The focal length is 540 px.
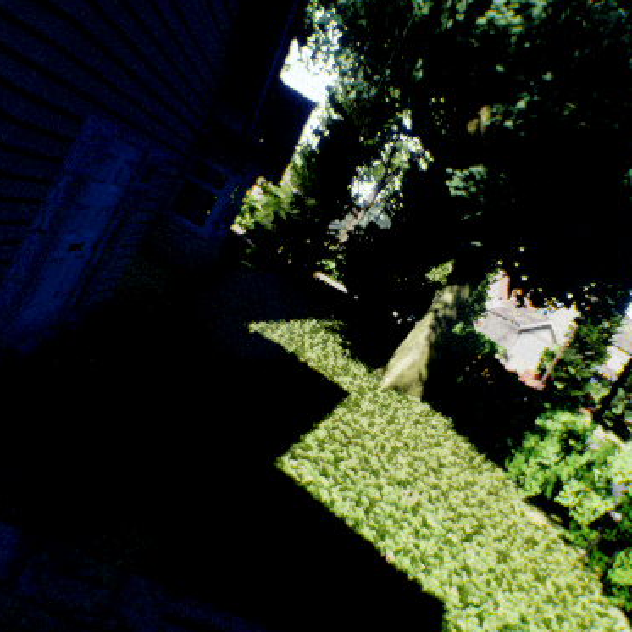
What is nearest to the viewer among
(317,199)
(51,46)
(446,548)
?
(51,46)

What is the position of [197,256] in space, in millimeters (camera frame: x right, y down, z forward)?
(-2796, -1423, 13580)

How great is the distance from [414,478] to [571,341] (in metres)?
38.2

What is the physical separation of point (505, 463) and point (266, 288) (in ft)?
30.1

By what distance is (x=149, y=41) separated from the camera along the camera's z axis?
449cm

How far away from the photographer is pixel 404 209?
66.1ft

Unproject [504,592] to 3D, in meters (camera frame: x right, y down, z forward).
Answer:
(2.05, 2.99, 5.65)

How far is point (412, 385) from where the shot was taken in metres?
13.1

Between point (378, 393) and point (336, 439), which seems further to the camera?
point (378, 393)

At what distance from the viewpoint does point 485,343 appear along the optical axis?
5422 centimetres

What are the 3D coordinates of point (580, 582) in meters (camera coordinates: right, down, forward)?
(3.62, 3.64, 7.01)

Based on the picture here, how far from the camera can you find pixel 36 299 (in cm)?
533

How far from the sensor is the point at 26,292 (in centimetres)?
494

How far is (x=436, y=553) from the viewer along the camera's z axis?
5.64 m

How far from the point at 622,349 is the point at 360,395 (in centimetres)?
5876

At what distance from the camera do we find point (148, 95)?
5.07 metres

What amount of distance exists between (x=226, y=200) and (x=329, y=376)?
5.26 metres

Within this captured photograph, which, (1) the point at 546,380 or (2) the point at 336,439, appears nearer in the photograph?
(2) the point at 336,439

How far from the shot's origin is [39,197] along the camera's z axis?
13.7ft

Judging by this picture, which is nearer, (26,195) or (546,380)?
(26,195)

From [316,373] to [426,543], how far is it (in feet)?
15.3

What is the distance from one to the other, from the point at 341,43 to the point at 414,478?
8320 mm

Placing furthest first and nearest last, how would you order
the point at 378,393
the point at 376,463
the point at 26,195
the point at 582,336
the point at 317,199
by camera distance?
1. the point at 582,336
2. the point at 317,199
3. the point at 378,393
4. the point at 376,463
5. the point at 26,195
